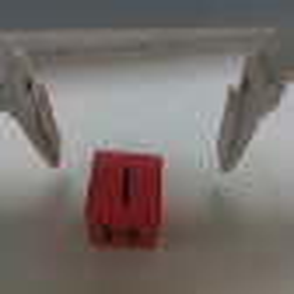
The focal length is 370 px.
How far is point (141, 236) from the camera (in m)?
0.185
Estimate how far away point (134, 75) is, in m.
0.268
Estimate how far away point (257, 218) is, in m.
0.214
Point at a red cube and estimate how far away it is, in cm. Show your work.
Position in the image: (124, 208)
Endpoints: (89, 199), (159, 199)
Span in the image = 159 − 89 = 70 px
Physical span ≈ 3.3 cm
Depth = focal length × physical span / span in the image = 370 × 3.3 / 70 = 17.4 cm
